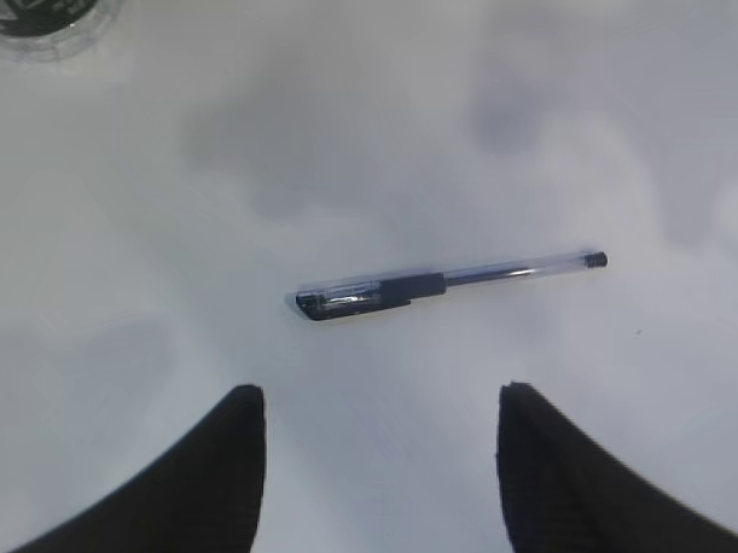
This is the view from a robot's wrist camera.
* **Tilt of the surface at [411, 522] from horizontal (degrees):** 0
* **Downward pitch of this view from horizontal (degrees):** 79
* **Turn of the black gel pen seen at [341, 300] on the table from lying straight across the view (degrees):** 10
